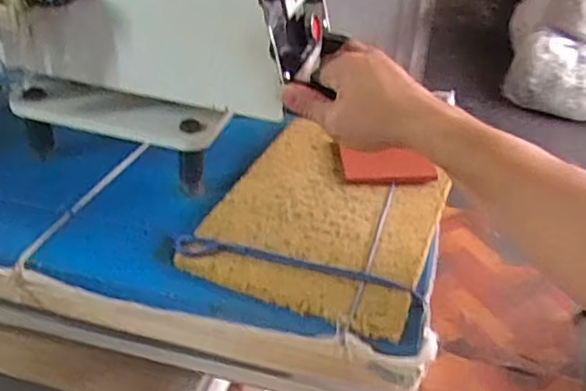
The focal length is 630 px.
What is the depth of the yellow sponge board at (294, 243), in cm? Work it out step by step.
Edges: (179, 239), (406, 320)
Physical size ~ 21.0 cm
Apparent size = sqrt((406 - 179)**2 + (320 - 239)**2) = 241 px
Depth = focal length * physical size / apparent size = 630 * 21.0 / 241 = 54.9 cm
